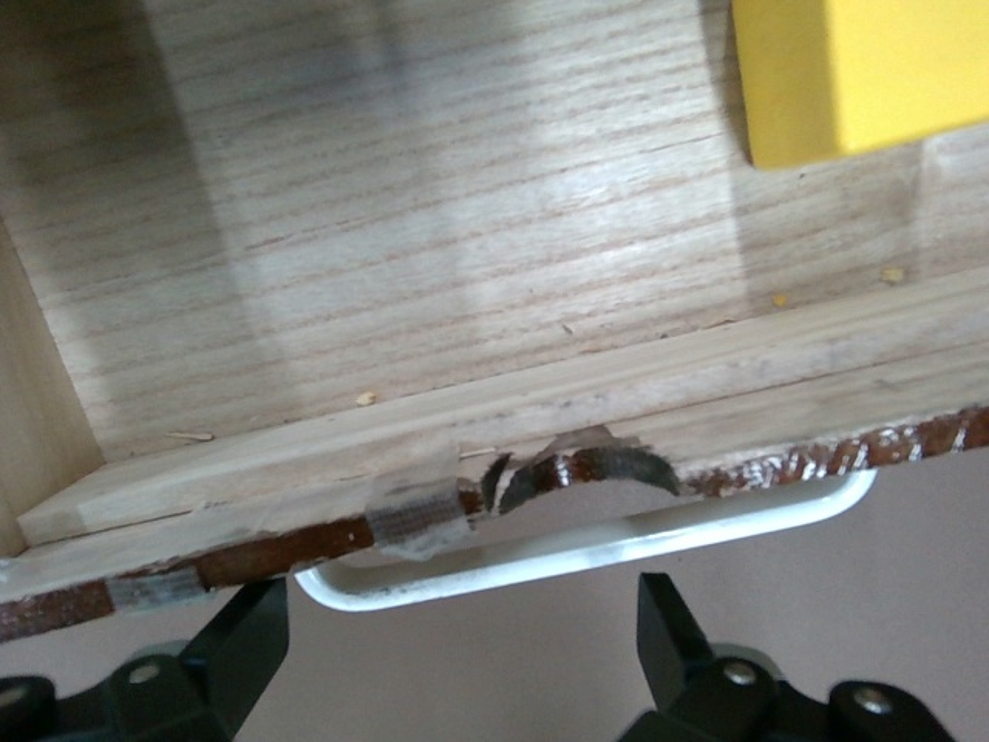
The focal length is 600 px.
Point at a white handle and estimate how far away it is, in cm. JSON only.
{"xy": [337, 586], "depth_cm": 17.4}
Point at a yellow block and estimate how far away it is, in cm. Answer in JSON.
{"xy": [842, 76], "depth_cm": 12.4}
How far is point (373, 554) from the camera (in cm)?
17.9
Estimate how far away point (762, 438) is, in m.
0.127
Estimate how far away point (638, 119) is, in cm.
16.9
